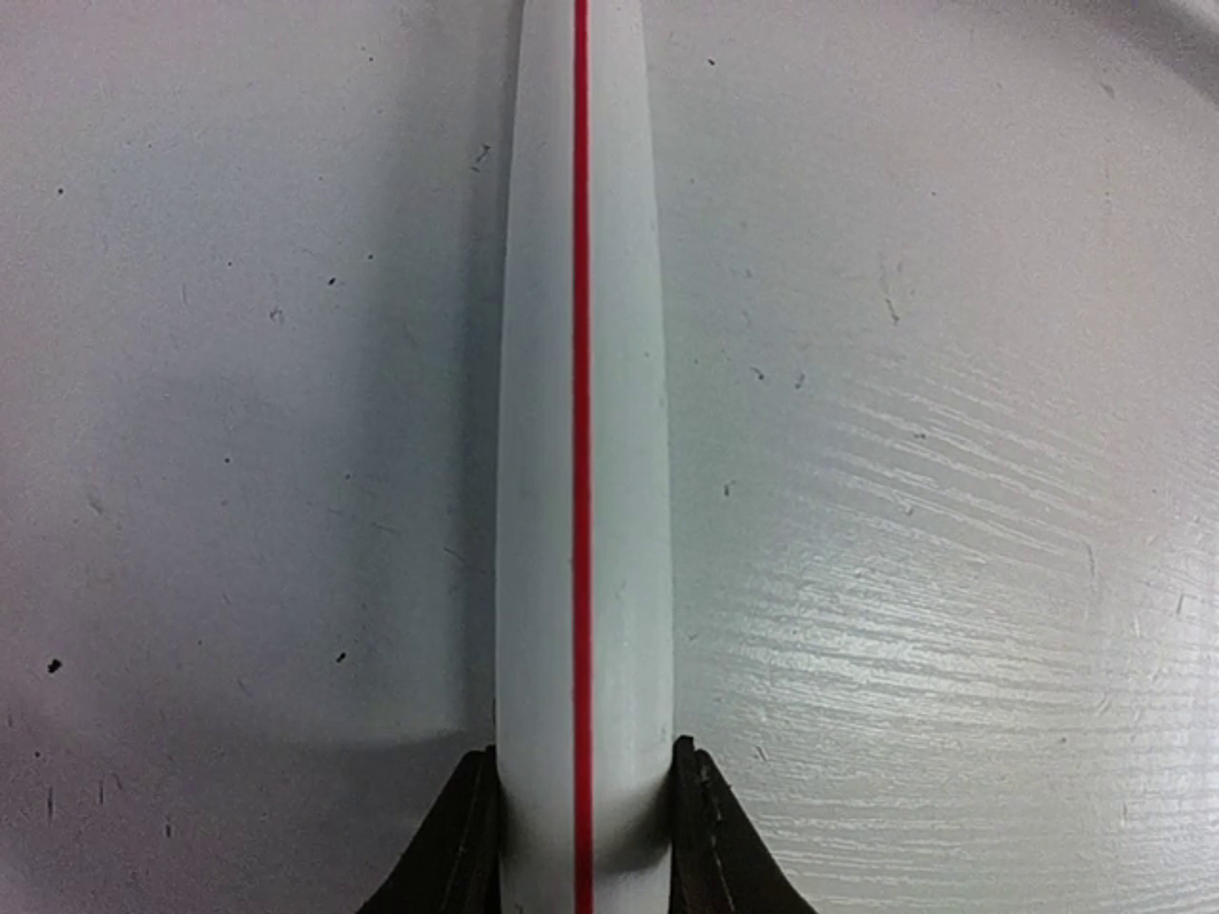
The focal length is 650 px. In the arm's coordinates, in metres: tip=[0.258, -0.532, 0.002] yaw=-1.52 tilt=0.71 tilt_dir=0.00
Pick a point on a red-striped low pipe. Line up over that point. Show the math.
Red-striped low pipe: pixel (581, 562)
Spot straight below the gripper: (594, 771)
Gap right in the picture ≈ -0.002 m
Gap up in the picture ≈ 0.034 m
Picture right, in the arm's axes = (cos(yaw), sin(yaw)) = (cos(-1.52), sin(-1.52)) = (0.051, -0.999)
Picture up, in the arm's axes = (-sin(yaw), cos(yaw)) = (0.999, 0.051)
Move = gap right × picture right + gap up × picture up = -0.002 × (0.051, -0.999) + 0.034 × (0.999, 0.051) = (0.034, 0.004) m
Goal = tip + move = (0.258, -0.532) + (0.034, 0.004) = (0.292, -0.528) m
Distance to move = √(0.034² + 0.004²) = 0.034 m
Lined up before moving (within 0.02 m)? 0.034 ≥ 0.02, so no
